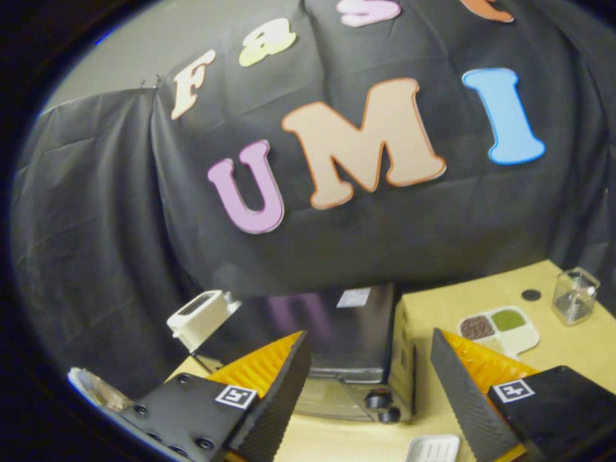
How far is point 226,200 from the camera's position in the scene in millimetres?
818

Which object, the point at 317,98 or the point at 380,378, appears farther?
the point at 317,98

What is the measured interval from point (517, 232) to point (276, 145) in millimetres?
729

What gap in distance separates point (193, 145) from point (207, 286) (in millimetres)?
672

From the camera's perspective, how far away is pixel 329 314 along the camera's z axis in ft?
1.169

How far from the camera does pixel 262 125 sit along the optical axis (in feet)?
2.170

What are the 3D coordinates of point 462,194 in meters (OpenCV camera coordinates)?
(0.373, -0.110, 0.506)

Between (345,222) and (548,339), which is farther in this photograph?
(345,222)

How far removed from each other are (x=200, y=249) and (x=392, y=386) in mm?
939

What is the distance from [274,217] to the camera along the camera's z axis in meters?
0.755

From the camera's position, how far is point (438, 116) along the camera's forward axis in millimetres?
465

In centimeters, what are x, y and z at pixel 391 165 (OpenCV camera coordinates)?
(19.9, -18.9, 55.4)

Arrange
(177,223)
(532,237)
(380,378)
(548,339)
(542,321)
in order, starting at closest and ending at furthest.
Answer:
(380,378), (548,339), (542,321), (532,237), (177,223)

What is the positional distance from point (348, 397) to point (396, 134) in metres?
0.605

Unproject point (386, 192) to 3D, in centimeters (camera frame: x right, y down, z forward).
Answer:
(19.3, -11.3, 58.6)

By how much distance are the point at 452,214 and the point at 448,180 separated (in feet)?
0.334

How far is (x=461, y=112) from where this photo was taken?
17.12 inches

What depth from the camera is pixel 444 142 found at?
1.584 ft

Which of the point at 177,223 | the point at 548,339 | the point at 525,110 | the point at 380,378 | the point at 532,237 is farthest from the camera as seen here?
the point at 177,223

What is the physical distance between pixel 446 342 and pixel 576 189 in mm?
730

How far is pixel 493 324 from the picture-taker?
34.8 centimetres

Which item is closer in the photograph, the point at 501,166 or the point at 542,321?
the point at 542,321

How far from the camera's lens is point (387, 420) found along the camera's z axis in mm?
207
